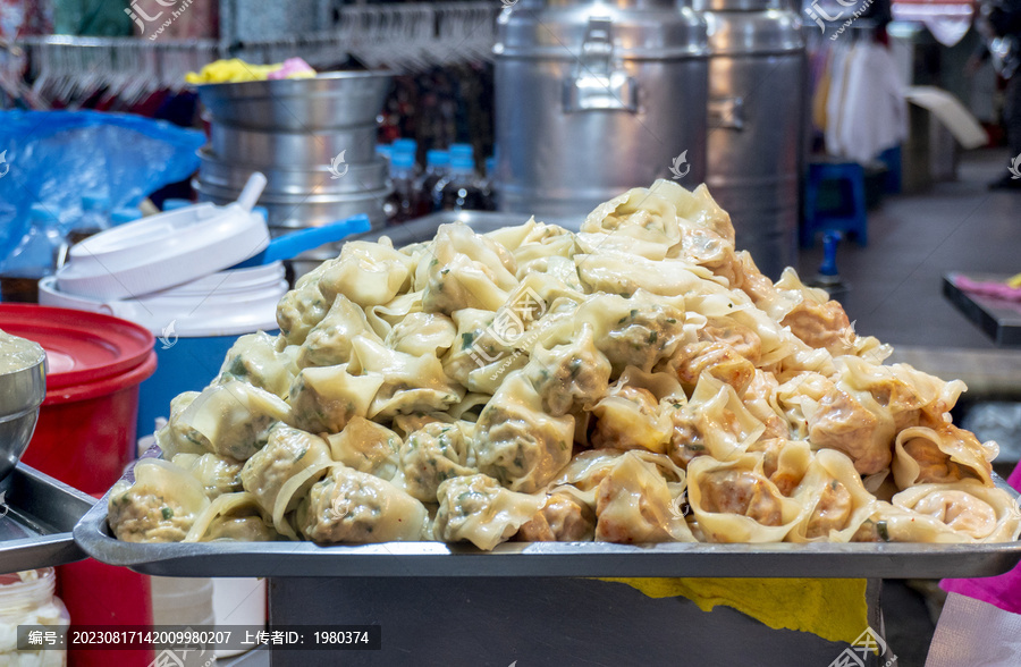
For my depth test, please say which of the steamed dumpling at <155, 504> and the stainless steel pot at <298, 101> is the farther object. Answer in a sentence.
Of the steamed dumpling at <155, 504> and the stainless steel pot at <298, 101>, the one farther from the camera is the stainless steel pot.

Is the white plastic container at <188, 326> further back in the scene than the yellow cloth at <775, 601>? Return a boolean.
True

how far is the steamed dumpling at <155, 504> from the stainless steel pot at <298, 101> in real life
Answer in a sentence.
In the real scene, the stainless steel pot at <298, 101> and the steamed dumpling at <155, 504> are separated by 92.4 cm, point to point.

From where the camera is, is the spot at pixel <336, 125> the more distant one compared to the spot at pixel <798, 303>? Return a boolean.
True

